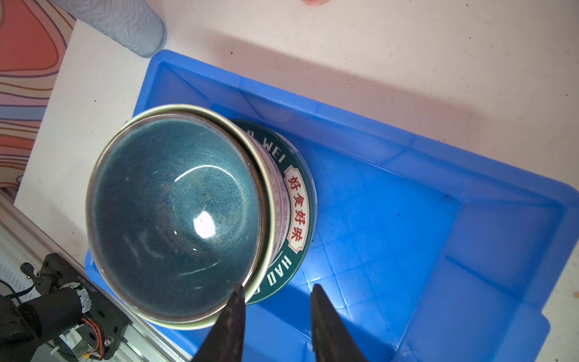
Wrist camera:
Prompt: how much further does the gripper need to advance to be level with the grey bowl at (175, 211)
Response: 0.108 metres.

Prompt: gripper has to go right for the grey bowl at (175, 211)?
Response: Nope.

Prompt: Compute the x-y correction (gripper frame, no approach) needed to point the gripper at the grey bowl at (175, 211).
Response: Left 0.101 metres / down 0.031 metres.

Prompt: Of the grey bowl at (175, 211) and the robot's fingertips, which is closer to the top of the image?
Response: The grey bowl at (175, 211).

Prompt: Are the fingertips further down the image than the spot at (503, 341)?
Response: Nope.

